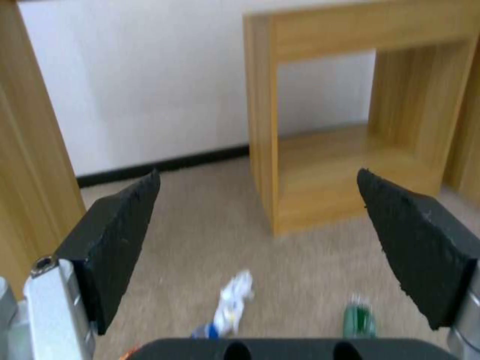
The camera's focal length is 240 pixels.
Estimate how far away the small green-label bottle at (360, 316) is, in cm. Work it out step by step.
Real size ~ 5.9 cm
Edges: (343, 317), (374, 316)
Size in pixels = sqrt((374 - 343)**2 + (317 - 316)**2) = 31 px
Depth = focal length * real size / size in pixels = 240 * 5.9 / 31 = 45.7 cm
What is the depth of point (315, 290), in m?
0.586
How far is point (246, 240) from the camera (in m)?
0.739
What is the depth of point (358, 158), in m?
0.851
